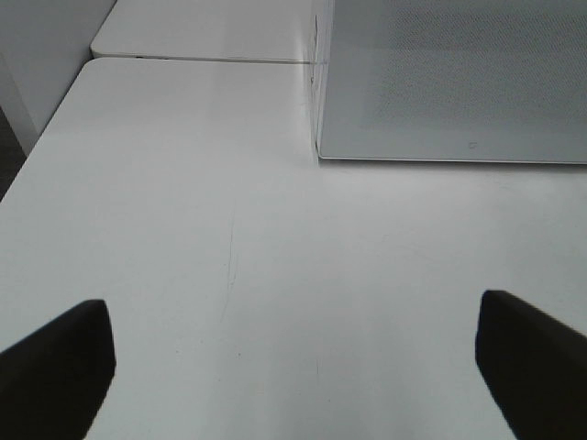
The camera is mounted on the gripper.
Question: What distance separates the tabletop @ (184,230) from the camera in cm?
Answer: 46.7 cm

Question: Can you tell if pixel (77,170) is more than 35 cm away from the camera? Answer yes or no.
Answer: yes

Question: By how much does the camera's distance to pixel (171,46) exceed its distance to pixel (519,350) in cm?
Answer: 61.3 cm

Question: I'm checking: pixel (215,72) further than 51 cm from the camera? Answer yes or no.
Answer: yes

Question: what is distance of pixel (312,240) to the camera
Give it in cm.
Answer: 46.1 cm

